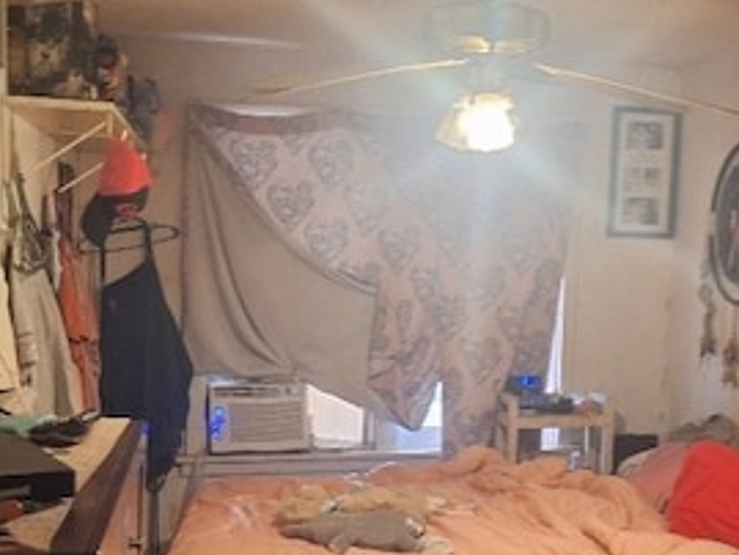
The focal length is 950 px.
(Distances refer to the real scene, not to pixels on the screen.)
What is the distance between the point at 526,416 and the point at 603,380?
25.5 inches

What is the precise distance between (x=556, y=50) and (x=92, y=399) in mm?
2467

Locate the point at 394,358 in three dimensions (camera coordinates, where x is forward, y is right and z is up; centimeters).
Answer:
(457, 13, -40)

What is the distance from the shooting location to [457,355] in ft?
15.0

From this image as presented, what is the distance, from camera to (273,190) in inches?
178

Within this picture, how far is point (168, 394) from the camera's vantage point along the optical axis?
4.17 meters

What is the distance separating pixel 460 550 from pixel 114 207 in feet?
7.23

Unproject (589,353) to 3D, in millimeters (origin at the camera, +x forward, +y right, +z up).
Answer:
(4757, 1133, -392)

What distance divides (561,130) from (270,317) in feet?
5.53

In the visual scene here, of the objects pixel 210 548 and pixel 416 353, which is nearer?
pixel 210 548

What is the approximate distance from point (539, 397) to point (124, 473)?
3.13 metres

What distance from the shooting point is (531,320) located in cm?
465

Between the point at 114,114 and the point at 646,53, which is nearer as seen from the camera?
the point at 114,114

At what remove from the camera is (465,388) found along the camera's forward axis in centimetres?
457

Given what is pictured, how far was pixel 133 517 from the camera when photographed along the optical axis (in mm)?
1776

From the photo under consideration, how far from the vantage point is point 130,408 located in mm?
4141

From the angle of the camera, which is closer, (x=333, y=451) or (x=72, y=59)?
(x=72, y=59)

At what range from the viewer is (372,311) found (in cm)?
458

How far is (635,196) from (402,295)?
1.29 metres

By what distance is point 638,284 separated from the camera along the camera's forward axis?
4757 mm

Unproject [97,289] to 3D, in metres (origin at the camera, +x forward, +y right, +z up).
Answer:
(4.25, -1.17, -0.07)
